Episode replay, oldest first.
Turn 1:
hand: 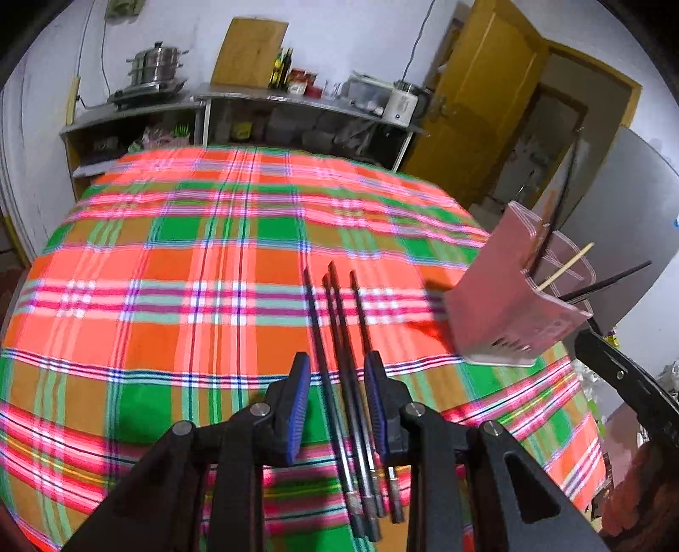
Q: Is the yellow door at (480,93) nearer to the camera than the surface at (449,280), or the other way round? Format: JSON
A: {"value": "surface at (449,280)"}
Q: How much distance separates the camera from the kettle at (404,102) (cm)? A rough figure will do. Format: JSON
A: {"value_cm": 99}
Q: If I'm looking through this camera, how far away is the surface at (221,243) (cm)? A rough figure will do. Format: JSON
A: {"value_cm": 24}
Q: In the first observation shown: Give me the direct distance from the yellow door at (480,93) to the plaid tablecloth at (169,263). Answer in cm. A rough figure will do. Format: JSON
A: {"value_cm": 178}
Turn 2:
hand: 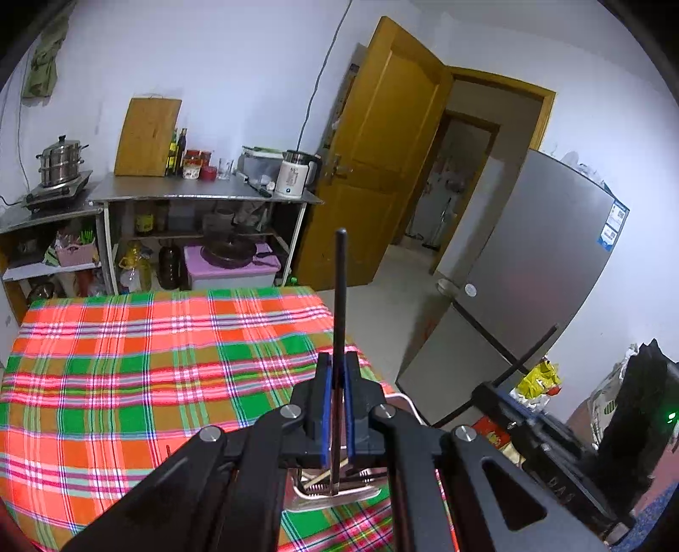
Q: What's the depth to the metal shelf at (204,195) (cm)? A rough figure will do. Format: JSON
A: {"value_cm": 97}
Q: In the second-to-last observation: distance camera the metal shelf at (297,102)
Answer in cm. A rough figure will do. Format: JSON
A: {"value_cm": 89}
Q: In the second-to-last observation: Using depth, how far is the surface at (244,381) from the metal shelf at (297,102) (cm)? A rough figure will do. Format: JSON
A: {"value_cm": 113}
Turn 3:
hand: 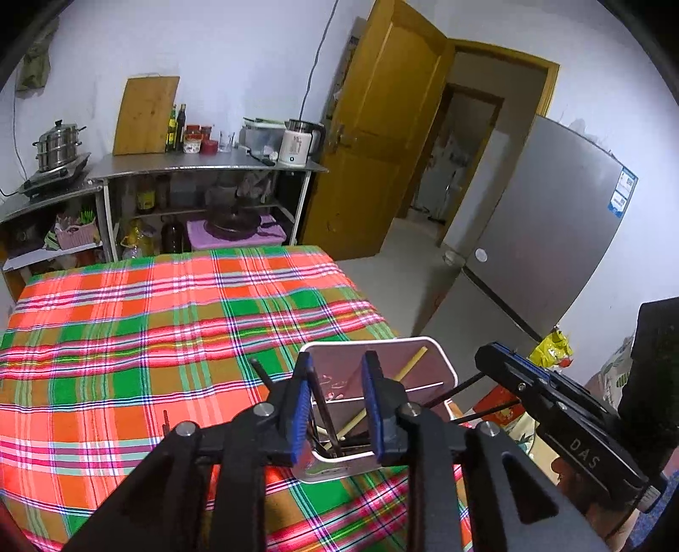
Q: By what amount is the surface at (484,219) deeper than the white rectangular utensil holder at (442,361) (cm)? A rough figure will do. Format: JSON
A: {"value_cm": 210}
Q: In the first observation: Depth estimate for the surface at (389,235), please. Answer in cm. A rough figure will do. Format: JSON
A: {"value_cm": 33}
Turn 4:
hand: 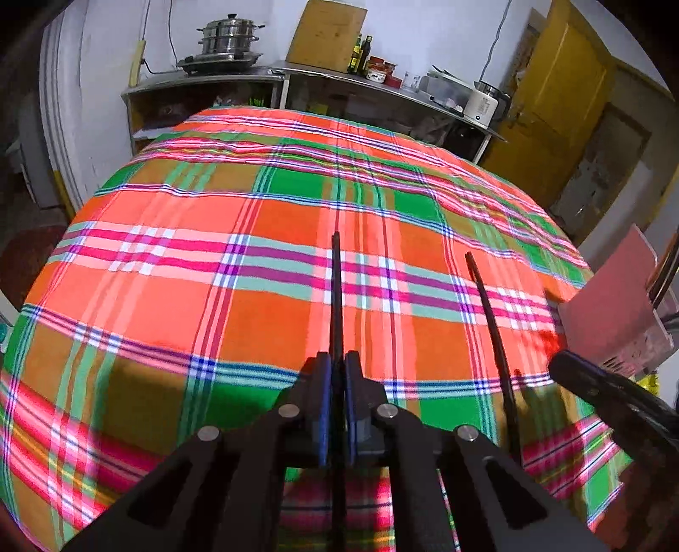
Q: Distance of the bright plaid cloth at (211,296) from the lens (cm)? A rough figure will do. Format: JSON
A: {"value_cm": 13}
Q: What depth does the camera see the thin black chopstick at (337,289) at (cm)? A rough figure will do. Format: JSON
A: {"value_cm": 15}
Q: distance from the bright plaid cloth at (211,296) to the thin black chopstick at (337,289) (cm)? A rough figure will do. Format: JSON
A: {"value_cm": 7}
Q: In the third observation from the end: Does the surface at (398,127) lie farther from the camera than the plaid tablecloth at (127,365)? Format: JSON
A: {"value": true}
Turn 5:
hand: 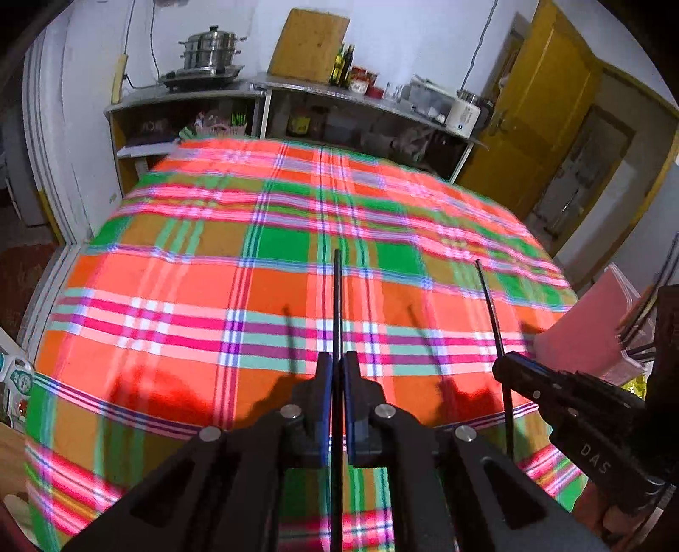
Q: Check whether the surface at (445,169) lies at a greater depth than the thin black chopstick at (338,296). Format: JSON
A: {"value": true}
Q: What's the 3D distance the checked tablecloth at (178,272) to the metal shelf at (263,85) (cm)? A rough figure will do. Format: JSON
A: {"value_cm": 98}
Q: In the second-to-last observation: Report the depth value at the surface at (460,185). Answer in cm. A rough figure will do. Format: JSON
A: {"value_cm": 29}
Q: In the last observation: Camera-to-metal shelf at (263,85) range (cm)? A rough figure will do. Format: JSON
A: {"value_cm": 75}
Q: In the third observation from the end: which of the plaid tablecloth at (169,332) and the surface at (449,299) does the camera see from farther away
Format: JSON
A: {"value": "surface at (449,299)"}
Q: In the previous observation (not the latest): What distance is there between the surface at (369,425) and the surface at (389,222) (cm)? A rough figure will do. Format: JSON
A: {"value_cm": 16}
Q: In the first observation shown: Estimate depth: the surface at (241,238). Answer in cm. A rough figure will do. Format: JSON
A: {"value_cm": 25}
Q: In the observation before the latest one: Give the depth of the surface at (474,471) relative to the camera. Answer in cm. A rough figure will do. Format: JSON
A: {"value_cm": 5}
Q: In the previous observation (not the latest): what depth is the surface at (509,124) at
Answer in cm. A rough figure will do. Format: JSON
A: {"value_cm": 96}
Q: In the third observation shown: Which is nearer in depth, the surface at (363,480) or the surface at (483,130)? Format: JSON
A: {"value": "surface at (363,480)"}
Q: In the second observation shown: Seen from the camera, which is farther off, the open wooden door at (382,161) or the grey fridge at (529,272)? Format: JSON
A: {"value": "open wooden door"}
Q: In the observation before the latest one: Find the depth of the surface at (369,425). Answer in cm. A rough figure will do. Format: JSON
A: {"value_cm": 7}
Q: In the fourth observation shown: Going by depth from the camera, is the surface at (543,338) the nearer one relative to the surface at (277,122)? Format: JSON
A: {"value": true}
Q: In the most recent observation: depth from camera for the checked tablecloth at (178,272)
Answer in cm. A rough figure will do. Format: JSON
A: {"value_cm": 18}
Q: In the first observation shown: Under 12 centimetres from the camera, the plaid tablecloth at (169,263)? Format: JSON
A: {"value": false}
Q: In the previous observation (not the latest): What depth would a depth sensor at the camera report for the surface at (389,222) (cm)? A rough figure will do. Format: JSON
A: {"value_cm": 20}
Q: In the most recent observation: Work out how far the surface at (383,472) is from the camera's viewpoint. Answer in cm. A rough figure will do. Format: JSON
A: {"value_cm": 14}
